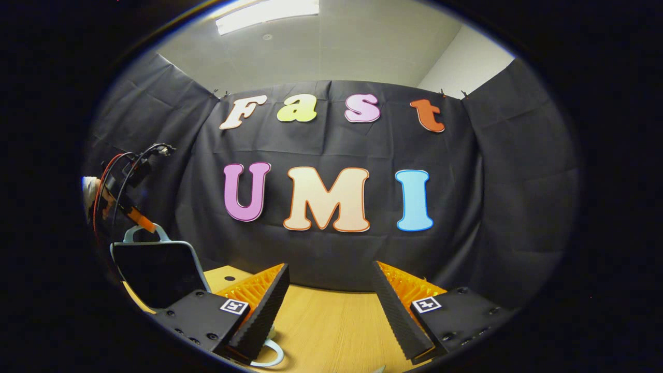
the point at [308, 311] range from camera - 45.6 centimeters
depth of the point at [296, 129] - 78.6 centimeters
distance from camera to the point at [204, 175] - 75.2 centimeters
